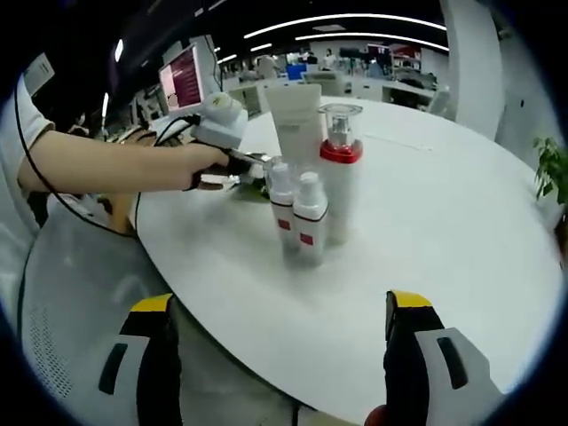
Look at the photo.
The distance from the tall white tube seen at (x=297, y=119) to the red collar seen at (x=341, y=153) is 2.3 inches.
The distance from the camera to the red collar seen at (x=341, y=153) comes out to 6.2 inches.
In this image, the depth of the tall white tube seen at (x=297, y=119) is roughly 6.9 inches.
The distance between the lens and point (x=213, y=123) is 8.6 inches.
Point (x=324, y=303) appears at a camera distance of 7.4 inches.
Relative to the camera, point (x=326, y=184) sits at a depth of 7.4 inches.
